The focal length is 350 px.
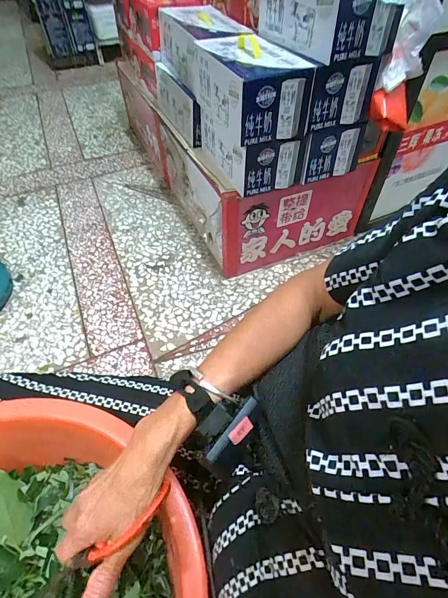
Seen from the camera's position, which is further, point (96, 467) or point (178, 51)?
point (178, 51)

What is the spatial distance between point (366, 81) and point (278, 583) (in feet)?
3.15

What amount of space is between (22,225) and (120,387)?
3.853 feet

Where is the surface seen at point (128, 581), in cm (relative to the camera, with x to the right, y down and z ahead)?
(-9.6, 28.7, 35.4)

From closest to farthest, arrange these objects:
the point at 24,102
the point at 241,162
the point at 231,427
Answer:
the point at 231,427
the point at 241,162
the point at 24,102

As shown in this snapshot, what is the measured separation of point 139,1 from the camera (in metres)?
1.17

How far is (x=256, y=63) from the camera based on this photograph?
768 millimetres

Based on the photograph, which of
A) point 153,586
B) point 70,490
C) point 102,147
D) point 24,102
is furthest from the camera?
point 24,102

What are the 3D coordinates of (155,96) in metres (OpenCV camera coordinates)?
(-0.245, -0.728, 1.255)

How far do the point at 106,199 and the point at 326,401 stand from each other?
1440 millimetres

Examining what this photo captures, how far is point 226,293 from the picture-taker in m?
1.11

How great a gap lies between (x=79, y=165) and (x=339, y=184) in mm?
1212

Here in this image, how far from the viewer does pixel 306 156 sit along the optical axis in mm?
903

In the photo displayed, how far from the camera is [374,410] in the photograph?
178mm

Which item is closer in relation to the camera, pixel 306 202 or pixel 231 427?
pixel 231 427

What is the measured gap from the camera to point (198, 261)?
120.4 centimetres

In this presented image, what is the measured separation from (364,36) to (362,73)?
2.94 inches

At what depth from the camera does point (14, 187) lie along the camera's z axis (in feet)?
4.95

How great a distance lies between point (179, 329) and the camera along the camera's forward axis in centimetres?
102.2

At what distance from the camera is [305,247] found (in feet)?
3.95

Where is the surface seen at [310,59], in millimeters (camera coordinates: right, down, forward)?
(195, -541, 788)

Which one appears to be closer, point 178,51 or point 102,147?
point 178,51

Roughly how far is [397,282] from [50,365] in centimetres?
96.5
